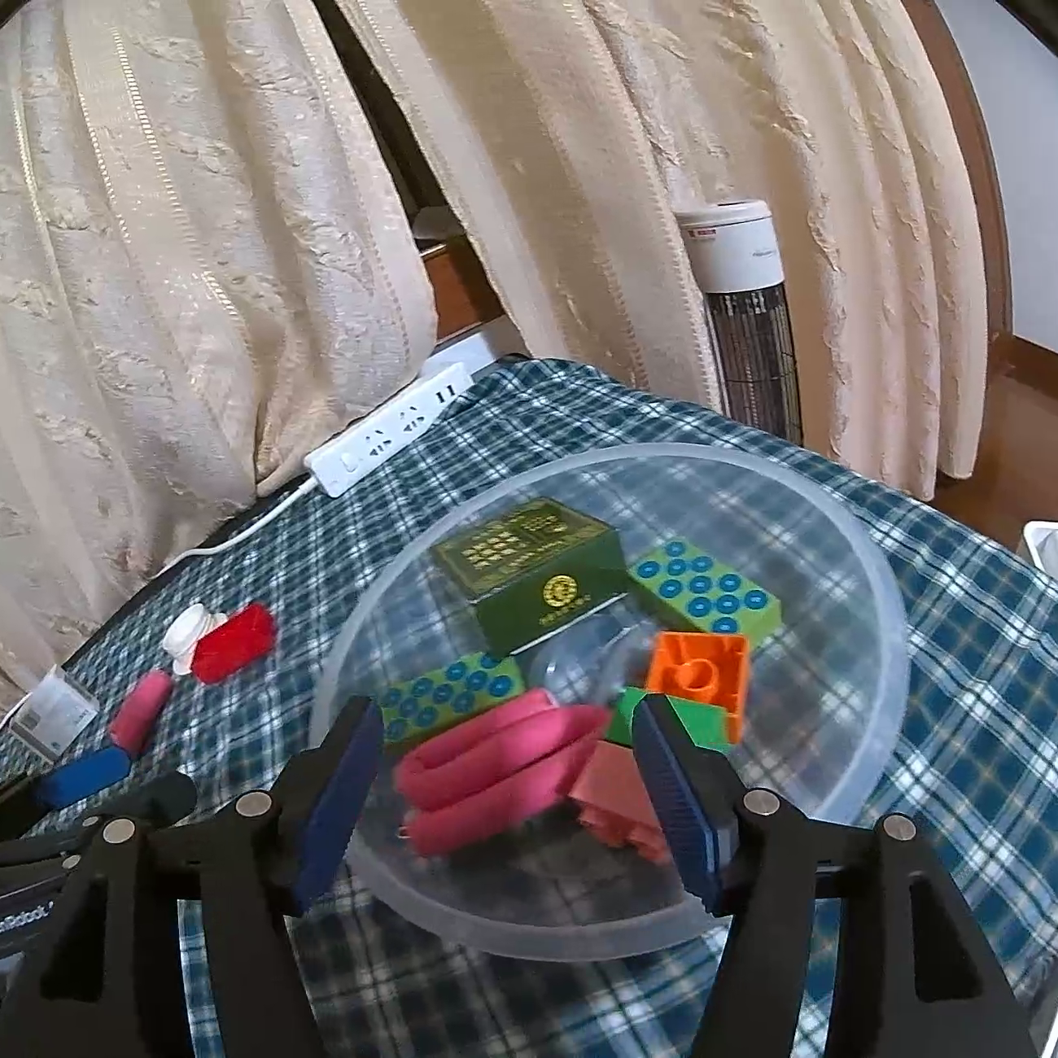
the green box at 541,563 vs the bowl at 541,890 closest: The bowl.
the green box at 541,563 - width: 6.2 cm.
